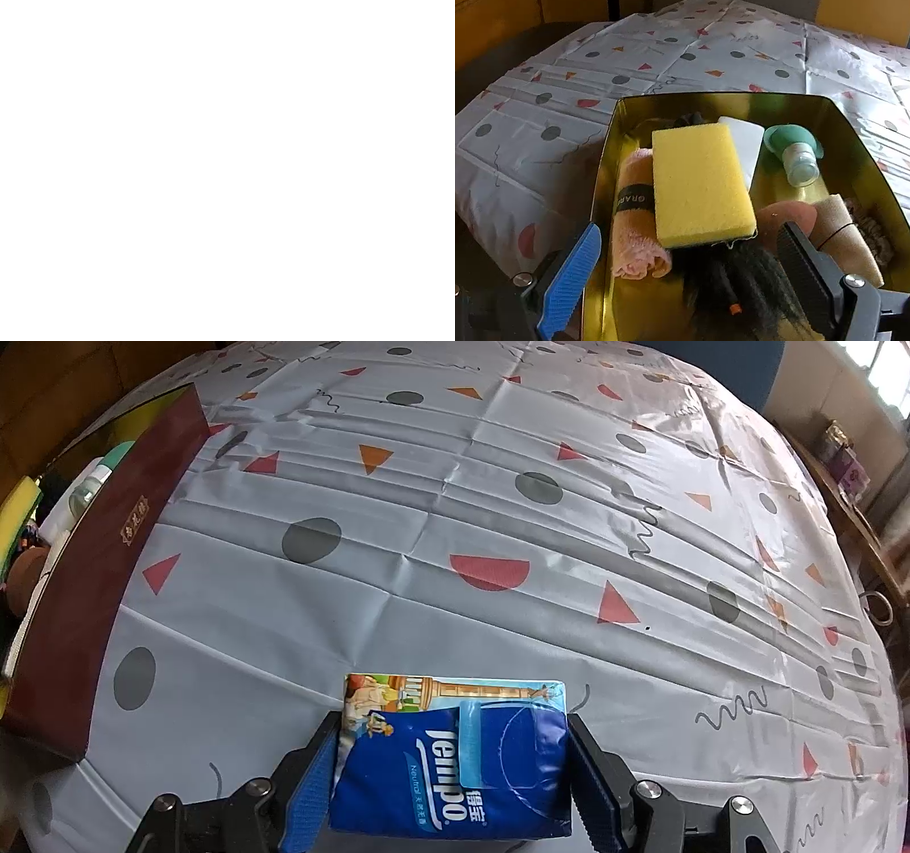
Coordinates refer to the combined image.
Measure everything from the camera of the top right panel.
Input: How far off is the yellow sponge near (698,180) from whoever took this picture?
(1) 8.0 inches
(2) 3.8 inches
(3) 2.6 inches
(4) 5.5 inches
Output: 1
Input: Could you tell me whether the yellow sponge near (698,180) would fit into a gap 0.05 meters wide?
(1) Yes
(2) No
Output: 2
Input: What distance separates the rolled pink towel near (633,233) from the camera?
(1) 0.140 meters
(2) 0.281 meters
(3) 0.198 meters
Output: 3
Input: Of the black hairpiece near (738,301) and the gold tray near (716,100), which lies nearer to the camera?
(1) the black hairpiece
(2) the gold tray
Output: 1
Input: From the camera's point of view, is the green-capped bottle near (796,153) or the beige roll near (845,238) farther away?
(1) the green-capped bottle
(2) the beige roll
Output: 1
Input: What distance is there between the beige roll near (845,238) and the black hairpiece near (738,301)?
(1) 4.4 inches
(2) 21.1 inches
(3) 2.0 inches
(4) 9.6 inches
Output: 1
